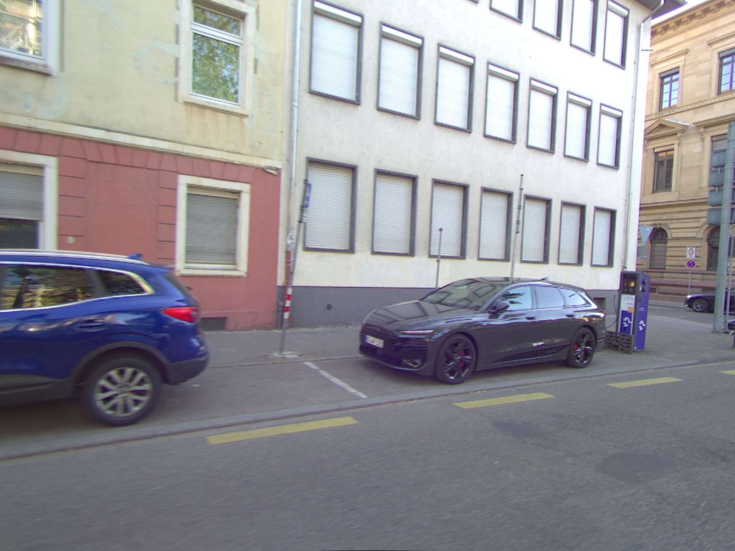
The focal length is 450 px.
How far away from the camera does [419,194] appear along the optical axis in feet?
39.6

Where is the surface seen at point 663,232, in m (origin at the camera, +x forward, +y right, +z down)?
(27.65, 18.25, -2.58)

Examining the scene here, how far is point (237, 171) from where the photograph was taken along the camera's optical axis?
954 cm

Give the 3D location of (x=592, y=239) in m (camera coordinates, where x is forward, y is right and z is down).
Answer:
(16.32, 8.18, -1.26)

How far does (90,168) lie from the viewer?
26.7 ft

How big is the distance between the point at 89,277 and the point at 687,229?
30.8 m

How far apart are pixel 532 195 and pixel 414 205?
15.8ft

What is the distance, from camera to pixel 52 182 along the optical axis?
784 cm

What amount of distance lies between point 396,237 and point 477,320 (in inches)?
216

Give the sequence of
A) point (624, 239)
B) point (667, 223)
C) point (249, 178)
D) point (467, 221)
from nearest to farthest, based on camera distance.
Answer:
point (249, 178), point (467, 221), point (624, 239), point (667, 223)

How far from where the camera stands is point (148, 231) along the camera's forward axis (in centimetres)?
867

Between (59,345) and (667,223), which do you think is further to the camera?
(667,223)

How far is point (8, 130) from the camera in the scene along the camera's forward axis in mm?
7446

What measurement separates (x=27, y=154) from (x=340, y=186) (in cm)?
605

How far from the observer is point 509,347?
7118 mm

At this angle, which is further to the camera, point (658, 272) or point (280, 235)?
point (658, 272)

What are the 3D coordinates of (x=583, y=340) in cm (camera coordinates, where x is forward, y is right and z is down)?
(826, 398, 116)

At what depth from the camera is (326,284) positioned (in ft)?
35.4

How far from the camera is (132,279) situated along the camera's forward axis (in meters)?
4.52

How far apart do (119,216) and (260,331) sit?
3.36 meters

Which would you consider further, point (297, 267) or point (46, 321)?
point (297, 267)

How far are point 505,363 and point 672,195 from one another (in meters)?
25.8

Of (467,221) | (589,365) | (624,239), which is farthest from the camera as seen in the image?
(624,239)
